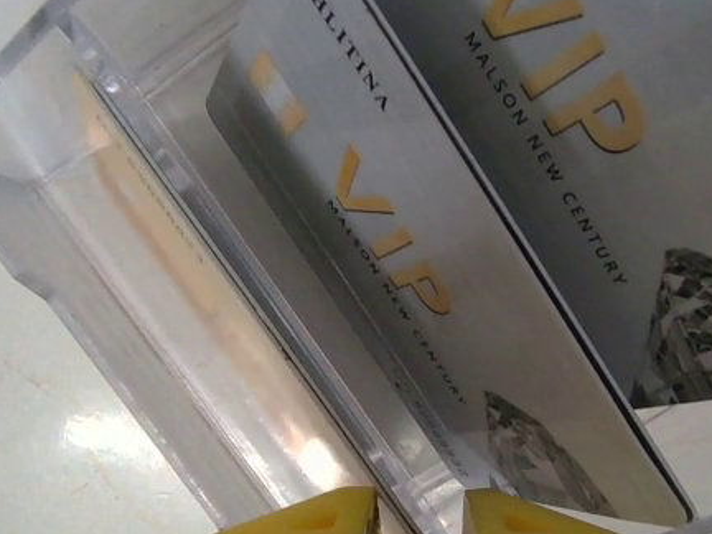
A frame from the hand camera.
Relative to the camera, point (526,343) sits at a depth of 0.087 m.
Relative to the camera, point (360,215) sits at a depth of 0.101 m.
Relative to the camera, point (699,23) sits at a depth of 0.070 m.
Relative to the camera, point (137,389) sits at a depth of 0.156 m.
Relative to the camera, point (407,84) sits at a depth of 0.078 m.
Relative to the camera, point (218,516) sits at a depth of 0.156 m.
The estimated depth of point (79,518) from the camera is 0.164 m.
